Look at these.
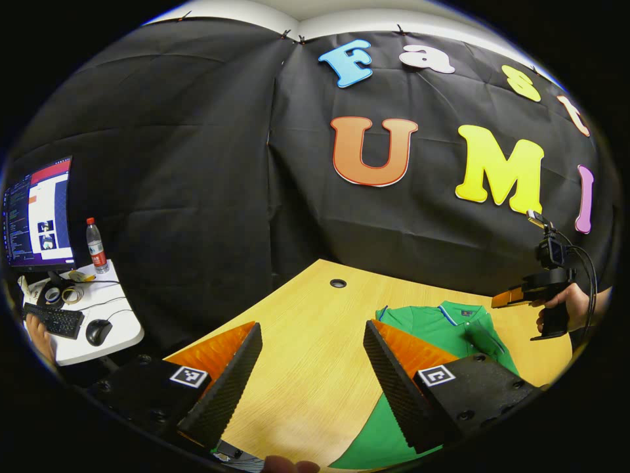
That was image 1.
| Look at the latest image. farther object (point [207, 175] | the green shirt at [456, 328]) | Point [207, 175]. |
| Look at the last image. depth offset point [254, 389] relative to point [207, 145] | -32.8 cm. |
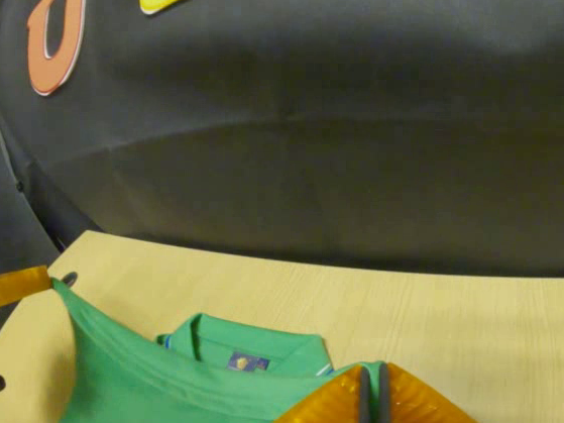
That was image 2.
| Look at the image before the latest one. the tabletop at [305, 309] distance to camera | 50.8 cm. |
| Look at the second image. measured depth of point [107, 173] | 46.0 cm. |
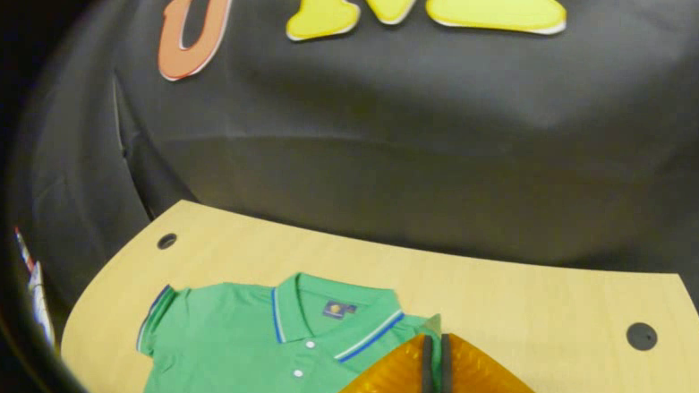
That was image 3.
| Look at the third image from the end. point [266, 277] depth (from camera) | 89.0 cm. |
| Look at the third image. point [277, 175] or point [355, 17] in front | Point [355, 17]. |
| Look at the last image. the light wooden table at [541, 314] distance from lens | 26.0 cm. |
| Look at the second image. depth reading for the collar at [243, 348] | 27.2 cm. |
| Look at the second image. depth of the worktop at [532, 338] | 19.0 cm. |
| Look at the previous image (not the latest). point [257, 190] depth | 33.6 cm. |
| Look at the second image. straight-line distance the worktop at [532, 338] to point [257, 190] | 30.7 cm. |
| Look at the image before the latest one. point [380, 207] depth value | 27.9 cm. |
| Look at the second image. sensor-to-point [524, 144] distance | 17.9 cm. |
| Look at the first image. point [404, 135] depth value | 58.7 cm. |
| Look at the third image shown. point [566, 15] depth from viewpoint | 17.5 cm. |
